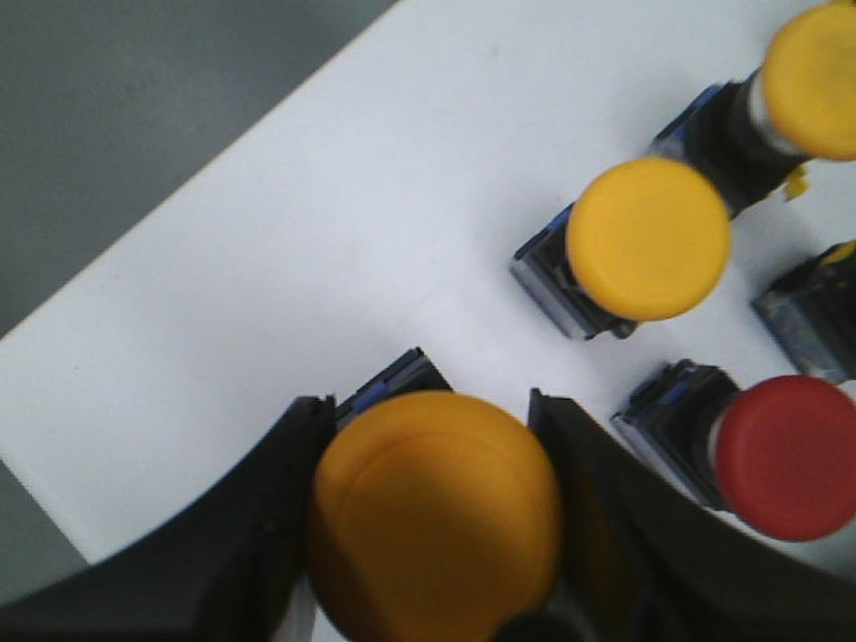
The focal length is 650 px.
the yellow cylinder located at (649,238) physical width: 3.9 cm
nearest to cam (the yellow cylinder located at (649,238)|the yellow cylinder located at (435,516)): the yellow cylinder located at (435,516)
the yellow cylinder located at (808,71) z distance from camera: 15.9 cm
